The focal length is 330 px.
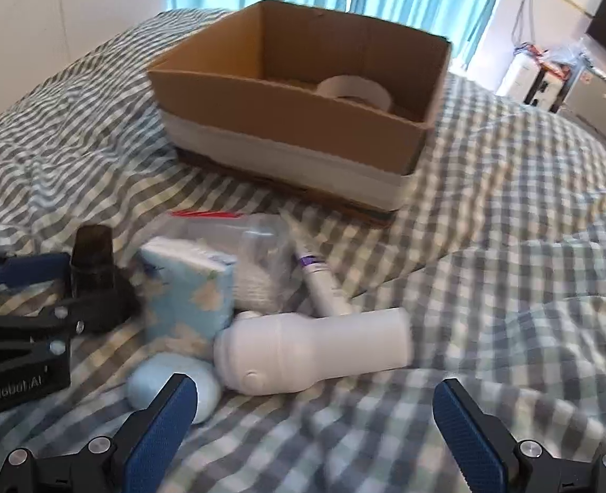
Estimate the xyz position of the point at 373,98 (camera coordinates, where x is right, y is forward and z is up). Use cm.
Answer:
(7.6, 33.2, 16.7)

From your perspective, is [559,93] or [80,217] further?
[559,93]

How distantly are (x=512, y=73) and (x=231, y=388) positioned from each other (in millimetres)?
2084

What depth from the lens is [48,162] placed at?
28.5 centimetres

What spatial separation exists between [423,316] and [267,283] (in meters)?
0.101

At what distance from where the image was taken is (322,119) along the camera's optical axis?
7.67 inches

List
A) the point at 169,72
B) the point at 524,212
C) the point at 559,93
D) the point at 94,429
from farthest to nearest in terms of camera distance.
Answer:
the point at 559,93, the point at 524,212, the point at 169,72, the point at 94,429

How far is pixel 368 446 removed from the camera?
12.0 cm

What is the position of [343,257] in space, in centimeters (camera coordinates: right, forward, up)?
(3.1, 24.6, -0.8)

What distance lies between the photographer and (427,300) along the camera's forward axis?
205 millimetres

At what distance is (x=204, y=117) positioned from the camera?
231 mm

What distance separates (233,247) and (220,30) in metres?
0.238

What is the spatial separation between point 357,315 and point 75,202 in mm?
252

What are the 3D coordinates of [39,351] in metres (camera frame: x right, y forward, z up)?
(-0.105, 0.092, -0.036)

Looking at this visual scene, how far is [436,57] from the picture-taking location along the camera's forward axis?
0.908 feet

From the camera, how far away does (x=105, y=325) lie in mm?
161

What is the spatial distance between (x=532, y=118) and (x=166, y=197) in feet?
1.397

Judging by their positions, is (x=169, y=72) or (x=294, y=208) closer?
(x=169, y=72)

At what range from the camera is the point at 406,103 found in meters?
0.340

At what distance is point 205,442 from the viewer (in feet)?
0.422

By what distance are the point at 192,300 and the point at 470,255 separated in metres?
0.203

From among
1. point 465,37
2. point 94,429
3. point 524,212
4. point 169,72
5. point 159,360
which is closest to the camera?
point 94,429

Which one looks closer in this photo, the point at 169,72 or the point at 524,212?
the point at 169,72
